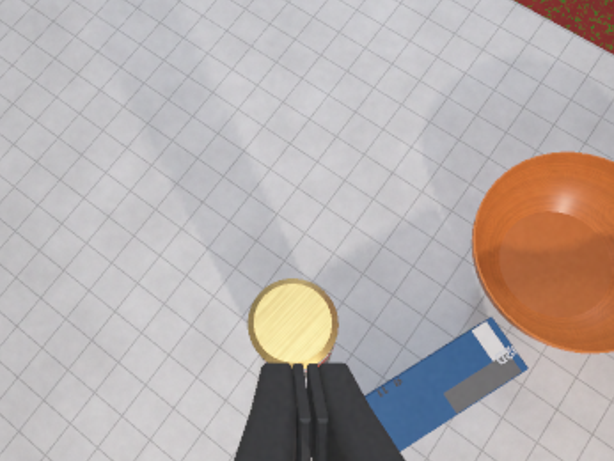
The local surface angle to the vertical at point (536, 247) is 90 degrees.
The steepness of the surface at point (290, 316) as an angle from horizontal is 0 degrees.
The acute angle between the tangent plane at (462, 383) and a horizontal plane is 0 degrees.
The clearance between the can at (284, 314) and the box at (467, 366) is 1.2in.
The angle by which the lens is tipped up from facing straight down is 15 degrees.
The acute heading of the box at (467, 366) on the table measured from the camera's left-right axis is 32 degrees.
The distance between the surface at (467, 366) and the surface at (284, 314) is 5.6in.
